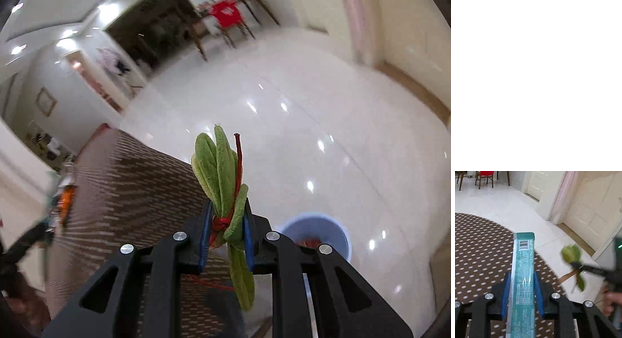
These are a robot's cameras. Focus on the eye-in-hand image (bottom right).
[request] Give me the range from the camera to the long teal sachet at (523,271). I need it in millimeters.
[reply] 122
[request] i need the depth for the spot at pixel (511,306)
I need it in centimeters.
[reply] 10.0
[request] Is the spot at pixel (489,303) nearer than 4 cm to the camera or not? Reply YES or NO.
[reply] NO
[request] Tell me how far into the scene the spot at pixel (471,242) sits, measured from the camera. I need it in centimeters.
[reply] 21.4
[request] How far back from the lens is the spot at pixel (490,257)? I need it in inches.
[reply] 8.3
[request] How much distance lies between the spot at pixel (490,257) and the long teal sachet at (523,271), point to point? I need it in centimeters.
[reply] 12.0
